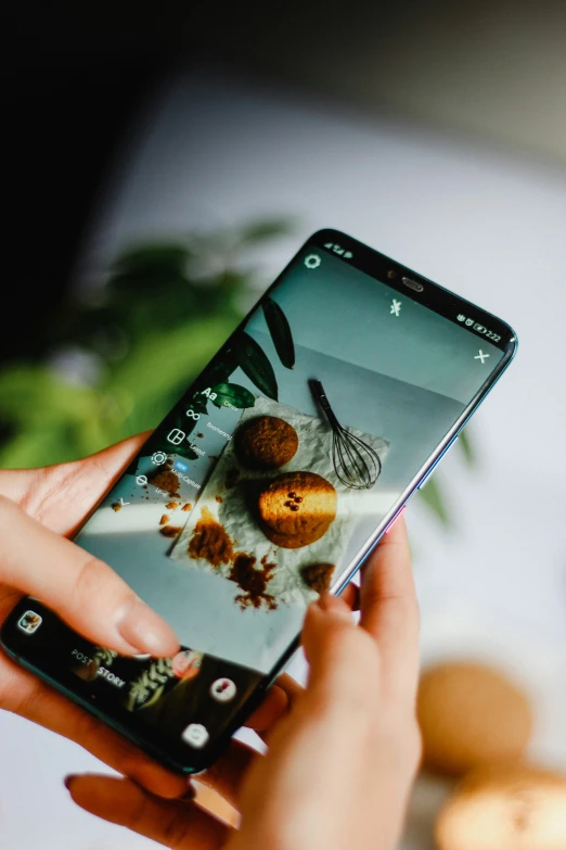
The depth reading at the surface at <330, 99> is 71.8 centimetres.
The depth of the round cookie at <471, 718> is 53.6 centimetres.
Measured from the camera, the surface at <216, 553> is 53.1 centimetres away.
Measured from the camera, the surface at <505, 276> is 65.4 centimetres away.
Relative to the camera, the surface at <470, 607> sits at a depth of 57.6 centimetres.
